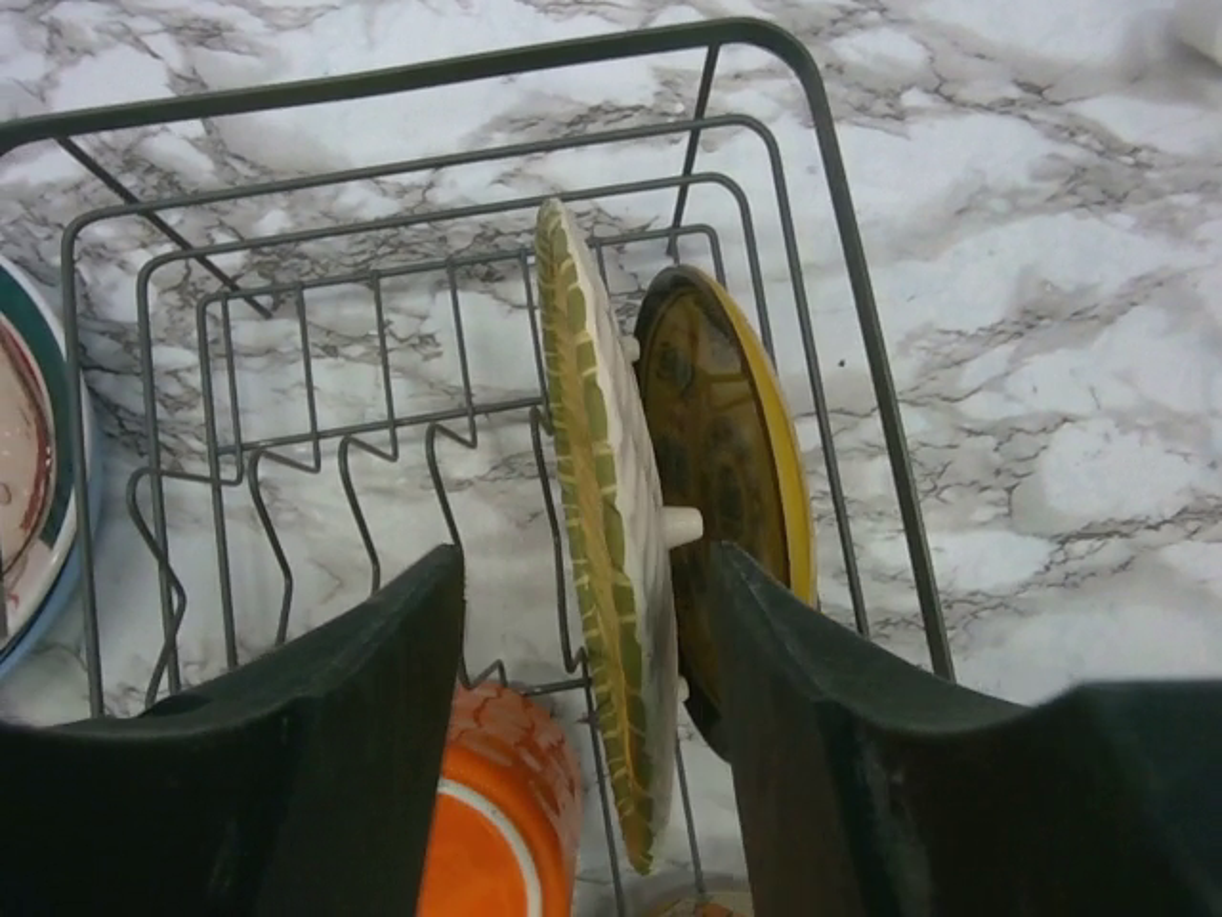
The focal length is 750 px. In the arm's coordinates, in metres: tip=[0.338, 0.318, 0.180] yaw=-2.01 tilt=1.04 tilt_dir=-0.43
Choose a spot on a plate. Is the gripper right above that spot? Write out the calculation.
Plate: at (621, 533)
Going straight down, the gripper lands at: (585, 561)
Offset right in the picture ~ 0.008 m
Offset up in the picture ~ 0.004 m
Picture right, in the arm's axes = (cos(yaw), sin(yaw)) = (cos(-2.01), sin(-2.01)) = (-0.425, -0.905)
Picture up, in the arm's axes = (-sin(yaw), cos(yaw)) = (0.905, -0.425)
Move = offset right * picture right + offset up * picture up = 0.008 * (-0.425, -0.905) + 0.004 * (0.905, -0.425) = (0.000, -0.009) m
New position = tip + move = (0.338, 0.318) + (0.000, -0.009) = (0.338, 0.309) m
Length of the move = sqrt(0.000**2 + (-0.009)**2) = 0.009 m
Lined up (within 0.02 m)? 0.009 < 0.02, so yes
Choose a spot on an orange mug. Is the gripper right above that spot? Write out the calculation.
Orange mug: at (506, 816)
Going straight down, the gripper lands at: (585, 561)
Offset right in the picture ~ -0.023 m
Offset up in the picture ~ -0.063 m
Picture right, in the arm's axes = (cos(yaw), sin(yaw)) = (cos(-2.01), sin(-2.01)) = (-0.425, -0.905)
Picture up, in the arm's axes = (-sin(yaw), cos(yaw)) = (0.905, -0.425)
Move = offset right * picture right + offset up * picture up = -0.023 * (-0.425, -0.905) + (-0.063) * (0.905, -0.425) = (-0.047, 0.048) m
New position = tip + move = (0.338, 0.318) + (-0.047, 0.048) = (0.291, 0.366) m
Length of the move = sqrt((-0.047)**2 + 0.048**2) = 0.067 m
Lined up (within 0.02 m)? 0.067 >= 0.02, so no
